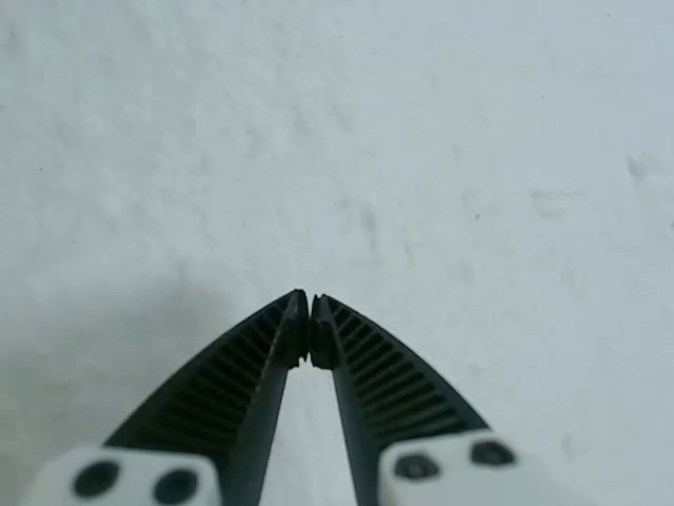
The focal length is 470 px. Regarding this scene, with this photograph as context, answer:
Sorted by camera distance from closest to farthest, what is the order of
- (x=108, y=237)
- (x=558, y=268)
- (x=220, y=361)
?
1. (x=220, y=361)
2. (x=108, y=237)
3. (x=558, y=268)

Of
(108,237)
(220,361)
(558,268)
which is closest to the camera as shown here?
(220,361)

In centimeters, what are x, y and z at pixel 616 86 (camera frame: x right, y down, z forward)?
(14.5, -9.1, 26.1)

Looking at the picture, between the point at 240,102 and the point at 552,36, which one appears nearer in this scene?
the point at 240,102

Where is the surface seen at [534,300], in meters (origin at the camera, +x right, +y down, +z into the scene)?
(0.081, 0.021, 0.212)

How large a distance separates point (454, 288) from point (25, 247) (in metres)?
0.158

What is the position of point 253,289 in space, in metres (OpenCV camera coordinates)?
(-0.036, 0.013, 0.174)

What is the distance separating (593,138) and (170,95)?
205 mm

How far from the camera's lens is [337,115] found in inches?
7.98

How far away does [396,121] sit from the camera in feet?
0.693

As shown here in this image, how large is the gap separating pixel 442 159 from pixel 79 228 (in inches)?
5.77

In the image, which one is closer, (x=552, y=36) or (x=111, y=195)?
(x=111, y=195)

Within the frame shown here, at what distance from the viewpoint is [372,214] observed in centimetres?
19.5

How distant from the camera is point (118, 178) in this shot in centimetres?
16.9

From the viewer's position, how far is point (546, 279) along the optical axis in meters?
0.217

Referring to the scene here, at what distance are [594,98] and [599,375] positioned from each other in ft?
0.472

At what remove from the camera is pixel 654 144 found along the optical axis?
25.9cm

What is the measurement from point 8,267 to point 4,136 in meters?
0.046

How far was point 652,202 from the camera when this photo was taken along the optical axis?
24.9cm

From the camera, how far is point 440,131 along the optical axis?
217 millimetres

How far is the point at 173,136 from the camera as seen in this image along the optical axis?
0.588 feet

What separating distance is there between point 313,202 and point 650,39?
240 millimetres

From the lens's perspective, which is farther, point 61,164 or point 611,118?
point 611,118
